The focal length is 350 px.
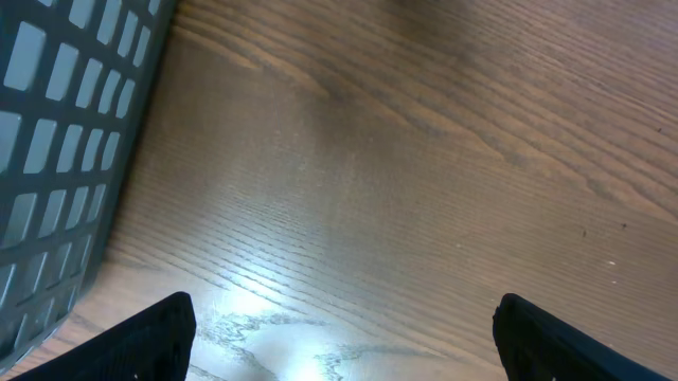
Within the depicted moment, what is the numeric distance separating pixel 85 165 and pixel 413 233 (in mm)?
242

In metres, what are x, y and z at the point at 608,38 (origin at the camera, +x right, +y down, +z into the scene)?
(0.239, -0.137, 0.305)

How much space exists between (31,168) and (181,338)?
0.441ft

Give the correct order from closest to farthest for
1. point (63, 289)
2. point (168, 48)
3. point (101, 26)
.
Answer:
point (101, 26) < point (63, 289) < point (168, 48)

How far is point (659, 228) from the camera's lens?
0.314 m

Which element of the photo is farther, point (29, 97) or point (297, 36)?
point (297, 36)

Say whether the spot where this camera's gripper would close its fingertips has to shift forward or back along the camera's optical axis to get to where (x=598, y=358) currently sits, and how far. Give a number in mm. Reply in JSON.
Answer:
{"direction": "back", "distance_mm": 35}

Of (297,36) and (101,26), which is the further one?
(297,36)

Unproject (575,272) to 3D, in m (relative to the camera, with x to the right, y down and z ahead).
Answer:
(0.213, 0.074, 0.310)

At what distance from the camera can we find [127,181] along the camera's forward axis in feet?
0.926

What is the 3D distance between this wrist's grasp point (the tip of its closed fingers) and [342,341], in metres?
0.226

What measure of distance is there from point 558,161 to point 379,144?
6.40 inches

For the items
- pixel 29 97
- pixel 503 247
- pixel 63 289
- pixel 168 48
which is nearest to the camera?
pixel 29 97

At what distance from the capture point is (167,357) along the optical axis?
0.273ft

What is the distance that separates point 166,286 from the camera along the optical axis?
0.288 m

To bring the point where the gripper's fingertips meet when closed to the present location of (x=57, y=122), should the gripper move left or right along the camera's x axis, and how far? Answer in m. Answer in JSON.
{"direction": "left", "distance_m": 0.139}

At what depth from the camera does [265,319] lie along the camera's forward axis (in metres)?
0.294

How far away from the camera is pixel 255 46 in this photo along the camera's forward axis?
28.5 cm

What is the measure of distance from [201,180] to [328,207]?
0.356 feet

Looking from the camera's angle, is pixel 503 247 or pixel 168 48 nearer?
pixel 168 48

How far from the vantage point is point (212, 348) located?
292 millimetres

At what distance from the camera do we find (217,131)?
286mm

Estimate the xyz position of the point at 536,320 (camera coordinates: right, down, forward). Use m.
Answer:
(0.044, 0.029, 0.076)

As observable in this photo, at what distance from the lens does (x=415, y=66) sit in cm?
29.4

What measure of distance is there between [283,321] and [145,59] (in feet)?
0.753

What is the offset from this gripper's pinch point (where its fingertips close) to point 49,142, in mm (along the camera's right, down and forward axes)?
(-142, -57, 71)

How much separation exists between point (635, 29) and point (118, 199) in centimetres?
47.4
